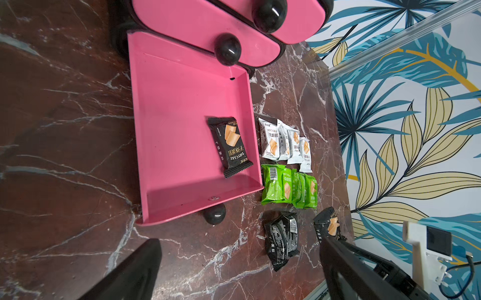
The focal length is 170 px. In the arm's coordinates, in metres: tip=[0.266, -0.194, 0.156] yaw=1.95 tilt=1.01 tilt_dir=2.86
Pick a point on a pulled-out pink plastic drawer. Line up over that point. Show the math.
Pulled-out pink plastic drawer: pixel (186, 89)
Going straight down, the gripper lands at: (153, 221)
Offset right in the picture ≈ 0.018 m
Offset up in the picture ≈ 0.163 m
Picture right, in the arm's axes = (cos(yaw), sin(yaw)) = (cos(1.95), sin(1.95)) = (-0.370, 0.929)
Picture up, in the arm's axes = (-sin(yaw), cos(yaw)) = (-0.929, -0.370)
Move = offset right × picture right + offset up × picture up = 0.018 × (-0.370, 0.929) + 0.163 × (-0.929, -0.370) = (-0.158, -0.044) m
New position = tip + move = (0.266, -0.194) + (-0.158, -0.044) = (0.108, -0.238) m
Distance to move = √((-0.158)² + (-0.044)²) = 0.164 m
Lined up to begin with (within 0.02 m)? 0.164 ≥ 0.02, so no
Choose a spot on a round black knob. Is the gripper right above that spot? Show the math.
Round black knob: pixel (228, 49)
Going straight down, the gripper lands at: (153, 221)
Offset right in the picture ≈ 0.020 m
Offset up in the picture ≈ 0.167 m
Picture right, in the arm's axes = (cos(yaw), sin(yaw)) = (cos(1.95), sin(1.95)) = (-0.370, 0.929)
Picture up, in the arm's axes = (-sin(yaw), cos(yaw)) = (-0.929, -0.370)
Move = offset right × picture right + offset up × picture up = 0.020 × (-0.370, 0.929) + 0.167 × (-0.929, -0.370) = (-0.163, -0.043) m
New position = tip + move = (0.266, -0.194) + (-0.163, -0.043) = (0.103, -0.237) m
Distance to move = √((-0.163)² + (-0.043)²) = 0.169 m
Lined up (within 0.02 m)? 0.169 ≥ 0.02, so no
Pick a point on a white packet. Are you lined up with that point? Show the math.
White packet: pixel (269, 133)
Going straight down, the gripper lands at: (153, 221)
Offset right in the picture ≈ 0.196 m
Offset up in the picture ≈ 0.143 m
Picture right, in the arm's axes = (cos(yaw), sin(yaw)) = (cos(1.95), sin(1.95)) = (-0.370, 0.929)
Picture up, in the arm's axes = (-sin(yaw), cos(yaw)) = (-0.929, -0.370)
Move = offset right × picture right + offset up × picture up = 0.196 × (-0.370, 0.929) + 0.143 × (-0.929, -0.370) = (-0.205, 0.129) m
New position = tip + move = (0.266, -0.194) + (-0.205, 0.129) = (0.061, -0.065) m
Distance to move = √((-0.205)² + 0.129²) = 0.242 m
Lined up (within 0.02 m)? 0.242 ≥ 0.02, so no
